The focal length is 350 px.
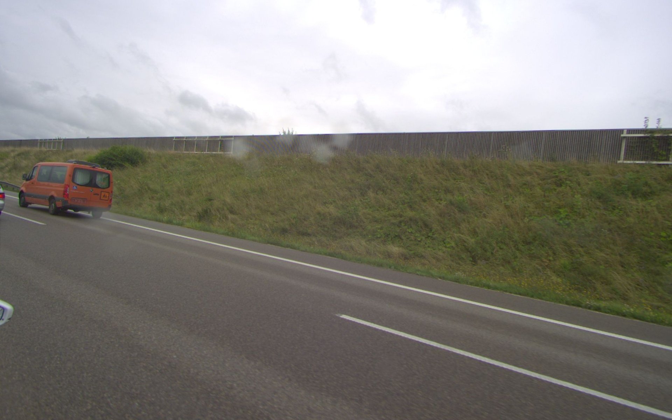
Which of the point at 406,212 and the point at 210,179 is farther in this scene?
the point at 210,179

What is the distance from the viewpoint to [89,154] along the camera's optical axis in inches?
1917

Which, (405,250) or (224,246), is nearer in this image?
(224,246)

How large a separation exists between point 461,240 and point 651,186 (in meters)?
9.54

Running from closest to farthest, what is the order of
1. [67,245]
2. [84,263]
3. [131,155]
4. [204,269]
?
[84,263] → [204,269] → [67,245] → [131,155]

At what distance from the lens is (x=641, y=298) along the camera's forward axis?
11.8m

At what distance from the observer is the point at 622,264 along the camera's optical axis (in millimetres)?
13226

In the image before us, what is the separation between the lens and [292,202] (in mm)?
23581

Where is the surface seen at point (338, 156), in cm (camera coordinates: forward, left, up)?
(2763, -7, 486)

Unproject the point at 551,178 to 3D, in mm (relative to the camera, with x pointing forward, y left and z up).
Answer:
(18775, -11631, 2144)

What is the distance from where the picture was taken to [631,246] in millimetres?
13791

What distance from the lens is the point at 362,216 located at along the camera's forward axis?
19790mm

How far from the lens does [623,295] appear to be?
1213 cm

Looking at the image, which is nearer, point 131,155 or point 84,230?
point 84,230

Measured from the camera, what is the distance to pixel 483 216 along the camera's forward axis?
57.2ft

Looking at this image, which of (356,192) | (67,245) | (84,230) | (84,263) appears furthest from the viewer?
(356,192)

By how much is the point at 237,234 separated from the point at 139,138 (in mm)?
37009

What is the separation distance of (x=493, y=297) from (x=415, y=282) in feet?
6.87

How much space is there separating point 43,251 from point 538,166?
2240 cm

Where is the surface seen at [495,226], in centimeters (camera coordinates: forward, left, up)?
(1622, -742, -31)

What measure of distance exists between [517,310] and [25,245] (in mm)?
11294

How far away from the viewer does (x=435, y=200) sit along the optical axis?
64.7 ft

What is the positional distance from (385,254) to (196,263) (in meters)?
9.94
